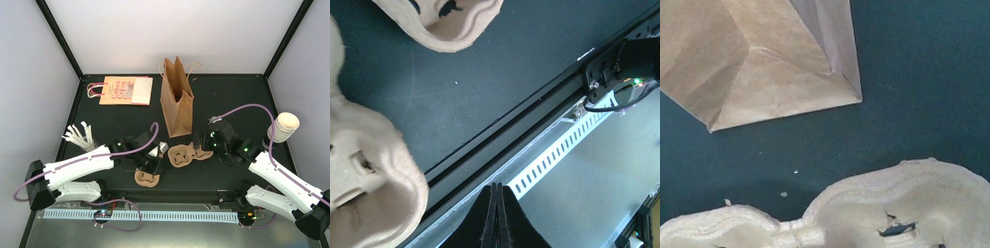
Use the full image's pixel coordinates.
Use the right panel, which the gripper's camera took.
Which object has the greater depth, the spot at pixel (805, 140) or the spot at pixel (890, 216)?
The spot at pixel (805, 140)

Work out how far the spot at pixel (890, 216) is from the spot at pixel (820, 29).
111 mm

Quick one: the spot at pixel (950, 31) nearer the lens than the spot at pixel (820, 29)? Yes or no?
No

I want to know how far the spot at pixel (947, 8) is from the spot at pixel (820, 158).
130 mm

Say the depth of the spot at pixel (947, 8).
292 mm

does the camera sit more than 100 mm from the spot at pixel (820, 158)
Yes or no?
Yes

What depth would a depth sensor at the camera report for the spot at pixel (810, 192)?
276 mm

